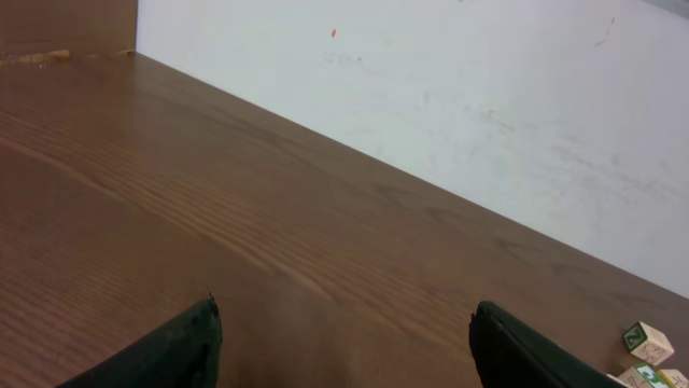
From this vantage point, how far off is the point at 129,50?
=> 23.9 in
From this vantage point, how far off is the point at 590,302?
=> 18.5 in
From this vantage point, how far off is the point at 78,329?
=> 8.7 in
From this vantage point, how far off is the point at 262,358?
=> 9.8 in
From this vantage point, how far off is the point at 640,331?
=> 16.0 in
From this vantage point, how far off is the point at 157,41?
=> 24.1 in
